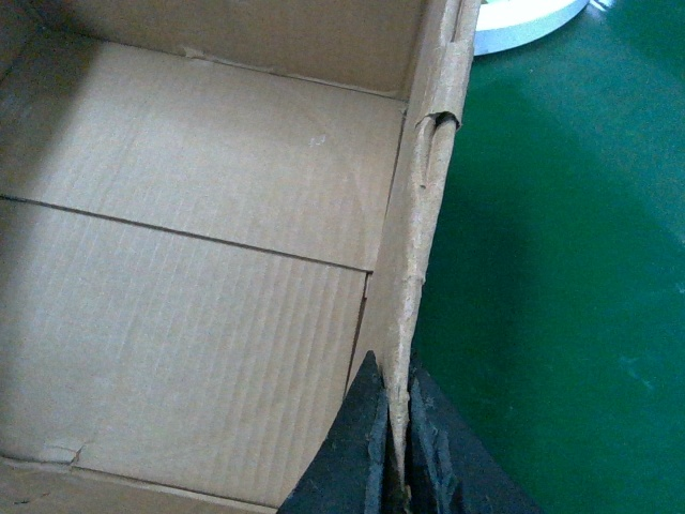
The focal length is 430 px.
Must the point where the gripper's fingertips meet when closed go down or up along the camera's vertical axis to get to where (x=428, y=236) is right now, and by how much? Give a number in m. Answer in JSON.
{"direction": "up", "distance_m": 0.030}

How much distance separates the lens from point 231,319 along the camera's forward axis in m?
0.25

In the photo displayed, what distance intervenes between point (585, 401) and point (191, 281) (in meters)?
0.26

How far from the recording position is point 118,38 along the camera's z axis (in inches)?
12.42

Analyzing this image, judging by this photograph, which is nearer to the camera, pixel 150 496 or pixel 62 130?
pixel 150 496

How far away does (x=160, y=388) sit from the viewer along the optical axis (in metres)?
0.24

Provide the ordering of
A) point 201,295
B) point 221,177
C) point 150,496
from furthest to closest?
point 221,177 → point 201,295 → point 150,496

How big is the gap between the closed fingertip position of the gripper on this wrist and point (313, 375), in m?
0.15

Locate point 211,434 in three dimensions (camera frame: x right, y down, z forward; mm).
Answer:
(-77, 92, 234)

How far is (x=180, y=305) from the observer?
10.06 inches

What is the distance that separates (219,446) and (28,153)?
23.4 cm

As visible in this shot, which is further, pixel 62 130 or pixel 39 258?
pixel 62 130

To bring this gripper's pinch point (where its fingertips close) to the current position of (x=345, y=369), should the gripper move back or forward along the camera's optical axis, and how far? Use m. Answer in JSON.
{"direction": "forward", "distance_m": 0.145}

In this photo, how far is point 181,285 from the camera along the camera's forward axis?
25.9cm

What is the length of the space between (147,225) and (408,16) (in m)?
0.20

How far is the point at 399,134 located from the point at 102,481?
0.913 ft

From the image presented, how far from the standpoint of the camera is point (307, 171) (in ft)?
0.95

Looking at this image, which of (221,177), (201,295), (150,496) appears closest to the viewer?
(150,496)

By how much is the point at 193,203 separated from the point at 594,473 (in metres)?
0.29

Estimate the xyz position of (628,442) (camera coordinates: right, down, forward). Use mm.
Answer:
(167, 105, 254)

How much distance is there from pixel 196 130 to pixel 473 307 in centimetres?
22.8

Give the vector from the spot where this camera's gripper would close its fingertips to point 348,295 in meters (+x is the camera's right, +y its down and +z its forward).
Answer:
(-0.010, -0.006, 0.160)

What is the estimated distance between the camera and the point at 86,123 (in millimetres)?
296

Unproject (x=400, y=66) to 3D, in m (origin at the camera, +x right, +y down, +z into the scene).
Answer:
(0.034, -0.137, 0.289)

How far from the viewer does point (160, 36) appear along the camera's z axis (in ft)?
1.01

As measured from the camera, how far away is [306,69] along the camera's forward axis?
0.31 meters

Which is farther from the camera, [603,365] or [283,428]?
[603,365]
